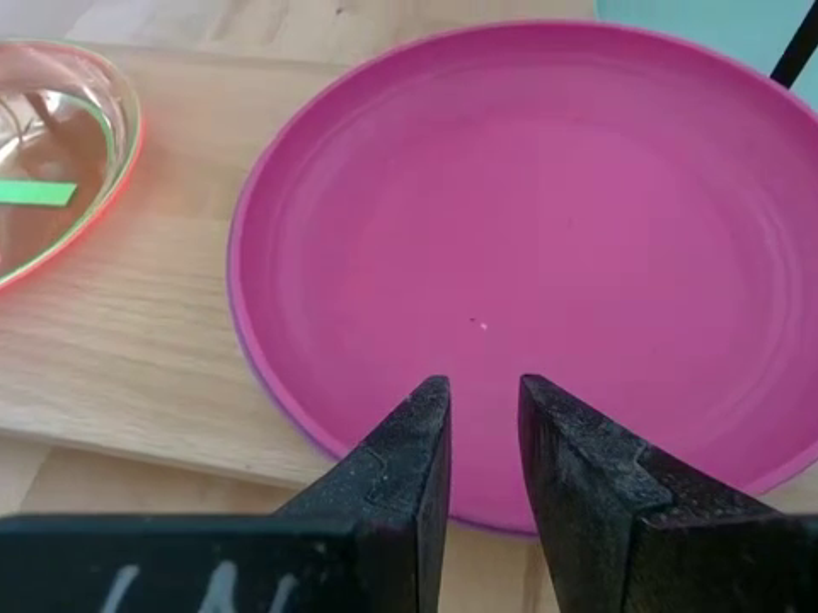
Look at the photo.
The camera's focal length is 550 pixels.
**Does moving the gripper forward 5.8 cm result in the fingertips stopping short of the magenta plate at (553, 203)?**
yes

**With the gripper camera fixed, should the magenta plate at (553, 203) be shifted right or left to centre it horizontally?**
left

